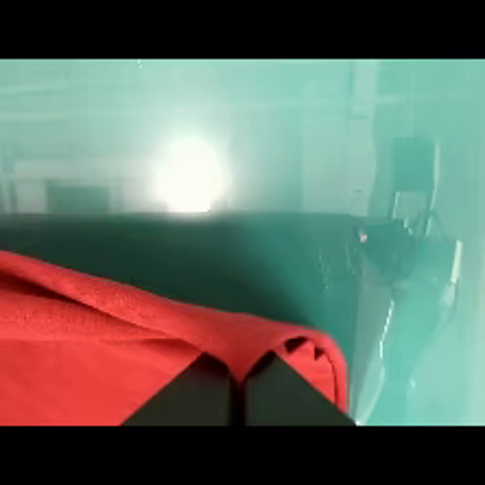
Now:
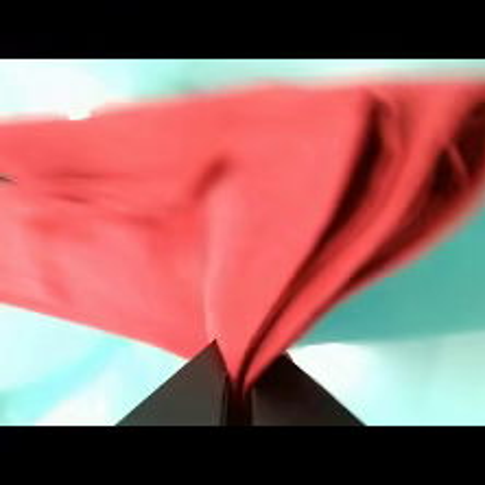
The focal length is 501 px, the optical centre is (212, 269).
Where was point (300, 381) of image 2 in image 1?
on the gripper
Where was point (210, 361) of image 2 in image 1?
on the gripper
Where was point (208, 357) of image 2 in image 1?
on the gripper
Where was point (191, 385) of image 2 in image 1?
on the gripper
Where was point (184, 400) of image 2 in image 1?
on the gripper
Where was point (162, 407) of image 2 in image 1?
on the gripper
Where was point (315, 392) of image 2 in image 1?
on the gripper
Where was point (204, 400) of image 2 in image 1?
on the gripper
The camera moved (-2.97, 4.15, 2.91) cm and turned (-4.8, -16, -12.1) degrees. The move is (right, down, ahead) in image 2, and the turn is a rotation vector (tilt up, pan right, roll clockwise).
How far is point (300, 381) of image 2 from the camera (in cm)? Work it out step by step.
In image 1: it moves with the camera, so can't triangulate
Depth by eye ≈ 12.7 cm
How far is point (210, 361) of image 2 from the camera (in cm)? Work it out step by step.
In image 1: it moves with the camera, so can't triangulate
Depth by eye ≈ 14.0 cm
